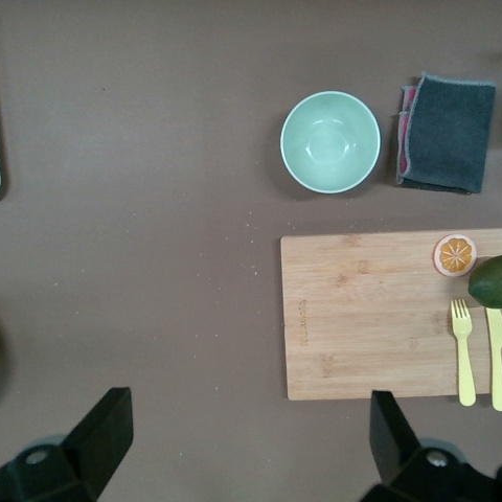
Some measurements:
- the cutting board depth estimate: 56.0 centimeters
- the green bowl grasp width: 12.0 centimeters
